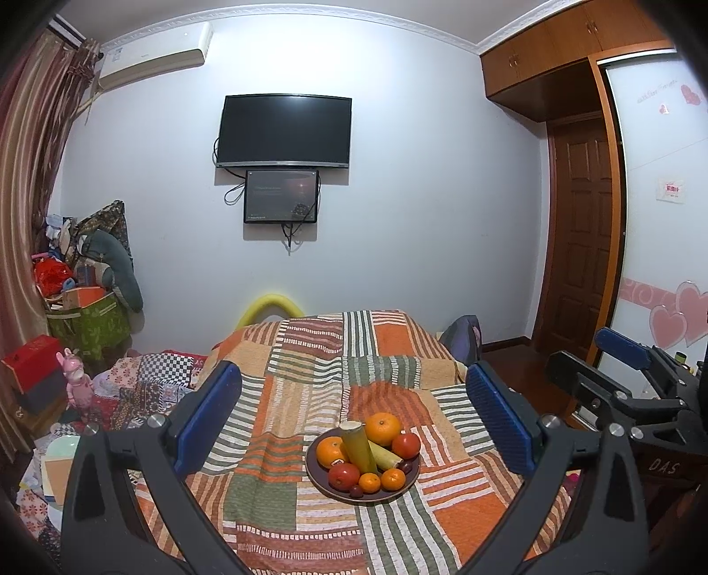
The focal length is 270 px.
**Question:** Point to the dark round plate.
**Answer:** x=325, y=484

**Question:** I'd like the distance from the camera to point x=298, y=149.
**Answer:** 4.2 ft

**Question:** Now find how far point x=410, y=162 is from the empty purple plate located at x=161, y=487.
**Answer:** Not found

**Question:** Point to the wooden door, then give the depth in feet.
**Answer:** x=580, y=239, 5.0 ft

**Question:** Where in the image can you see a striped patchwork cloth?
**Answer:** x=309, y=380

